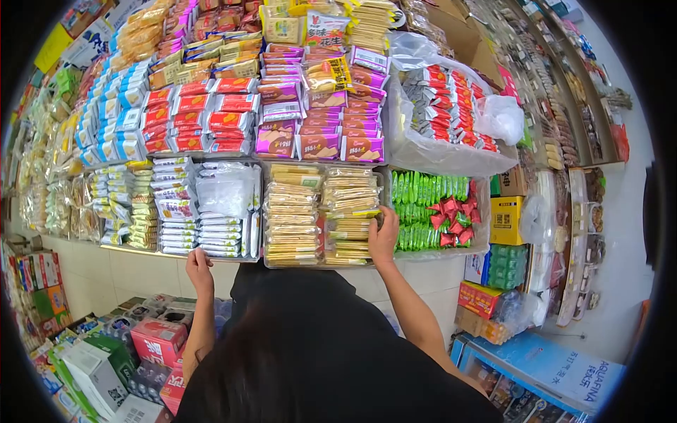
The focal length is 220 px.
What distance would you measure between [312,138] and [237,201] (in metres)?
0.22

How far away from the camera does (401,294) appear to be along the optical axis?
419 mm

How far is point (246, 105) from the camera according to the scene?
1.127 ft

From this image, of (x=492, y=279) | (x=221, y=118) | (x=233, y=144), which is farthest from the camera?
(x=492, y=279)

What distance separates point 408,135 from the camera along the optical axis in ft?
1.37

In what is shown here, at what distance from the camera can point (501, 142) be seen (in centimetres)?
52.0

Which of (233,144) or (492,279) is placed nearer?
(233,144)

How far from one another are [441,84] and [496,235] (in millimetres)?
1313

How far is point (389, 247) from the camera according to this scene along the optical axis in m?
0.50

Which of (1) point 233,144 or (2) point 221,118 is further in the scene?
(1) point 233,144

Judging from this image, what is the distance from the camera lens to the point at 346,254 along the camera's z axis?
53.2 centimetres

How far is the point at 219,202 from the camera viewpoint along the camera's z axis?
1.468 feet

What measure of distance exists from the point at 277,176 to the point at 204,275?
0.29 meters

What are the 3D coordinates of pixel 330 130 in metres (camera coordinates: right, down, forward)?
(0.002, -0.175, 0.417)

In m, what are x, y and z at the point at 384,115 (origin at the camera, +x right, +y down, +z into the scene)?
(0.134, -0.245, 0.475)

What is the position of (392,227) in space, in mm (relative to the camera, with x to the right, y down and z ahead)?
(152, 26, 506)

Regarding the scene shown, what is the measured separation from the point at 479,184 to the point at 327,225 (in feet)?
1.95

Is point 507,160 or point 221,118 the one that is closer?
point 221,118

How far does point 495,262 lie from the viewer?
126.3 cm

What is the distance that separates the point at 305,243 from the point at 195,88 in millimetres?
412

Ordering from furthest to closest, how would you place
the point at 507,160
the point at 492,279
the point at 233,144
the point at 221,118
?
the point at 492,279
the point at 507,160
the point at 233,144
the point at 221,118

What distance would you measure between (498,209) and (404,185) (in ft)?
3.98

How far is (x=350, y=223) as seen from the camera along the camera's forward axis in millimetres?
545
